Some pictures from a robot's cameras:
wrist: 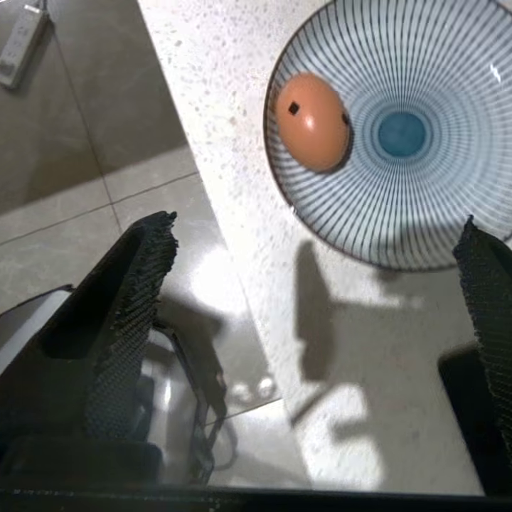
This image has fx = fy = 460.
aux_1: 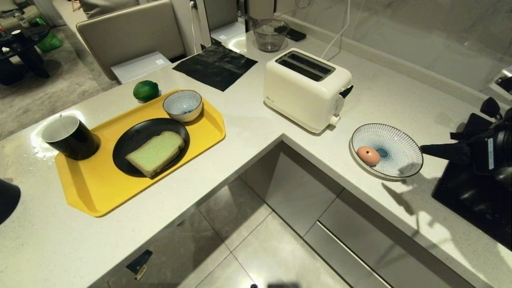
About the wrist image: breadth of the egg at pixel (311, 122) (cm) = 4
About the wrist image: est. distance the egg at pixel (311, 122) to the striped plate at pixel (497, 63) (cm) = 13
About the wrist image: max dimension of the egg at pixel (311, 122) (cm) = 6
